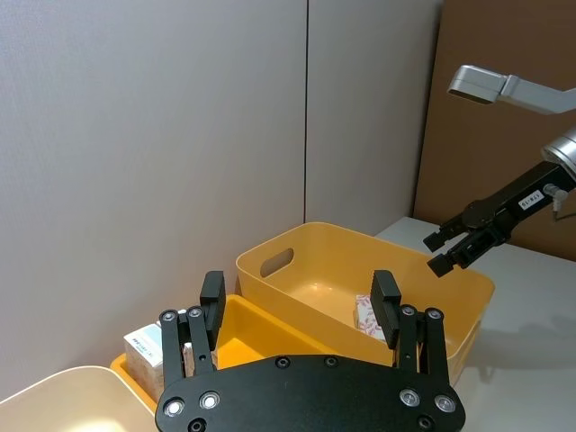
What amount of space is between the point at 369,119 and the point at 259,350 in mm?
466

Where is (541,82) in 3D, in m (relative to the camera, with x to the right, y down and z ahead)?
(0.503, -0.268, 0.694)

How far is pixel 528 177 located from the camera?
0.35 metres

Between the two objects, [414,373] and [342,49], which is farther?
[342,49]

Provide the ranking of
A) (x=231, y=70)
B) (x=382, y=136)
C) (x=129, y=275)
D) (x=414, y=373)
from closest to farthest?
1. (x=414, y=373)
2. (x=129, y=275)
3. (x=231, y=70)
4. (x=382, y=136)

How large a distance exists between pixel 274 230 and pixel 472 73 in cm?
33.7

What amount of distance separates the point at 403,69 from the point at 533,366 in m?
0.58

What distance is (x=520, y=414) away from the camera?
415 millimetres

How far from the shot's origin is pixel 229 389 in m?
0.12

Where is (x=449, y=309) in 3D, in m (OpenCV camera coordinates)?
(0.233, 0.132, 0.506)

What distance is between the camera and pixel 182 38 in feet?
1.19

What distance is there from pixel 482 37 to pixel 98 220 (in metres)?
0.81

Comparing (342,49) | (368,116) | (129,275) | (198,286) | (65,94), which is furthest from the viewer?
(368,116)

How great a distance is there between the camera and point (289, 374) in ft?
0.42

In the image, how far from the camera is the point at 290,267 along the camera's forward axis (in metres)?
0.60

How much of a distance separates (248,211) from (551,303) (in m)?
0.54

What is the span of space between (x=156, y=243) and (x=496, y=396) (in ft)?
1.50

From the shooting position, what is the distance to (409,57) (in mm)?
737

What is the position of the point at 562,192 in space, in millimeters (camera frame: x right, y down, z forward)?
(253, -23, 322)

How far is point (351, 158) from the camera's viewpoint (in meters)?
0.67

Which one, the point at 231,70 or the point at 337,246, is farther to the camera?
the point at 337,246

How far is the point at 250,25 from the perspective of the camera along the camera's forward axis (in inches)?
16.67

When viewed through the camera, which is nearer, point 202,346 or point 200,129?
point 202,346
